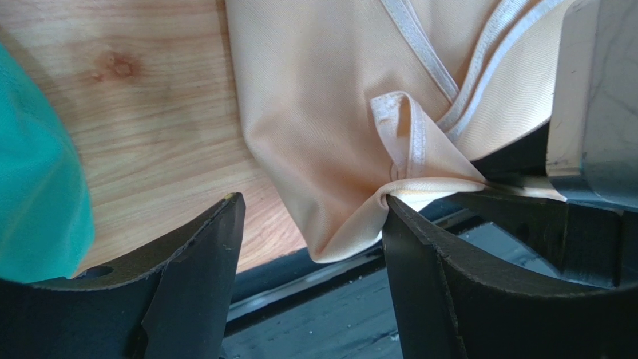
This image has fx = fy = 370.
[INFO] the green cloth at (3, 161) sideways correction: Left 8 cm.
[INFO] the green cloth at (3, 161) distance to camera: 10 cm.
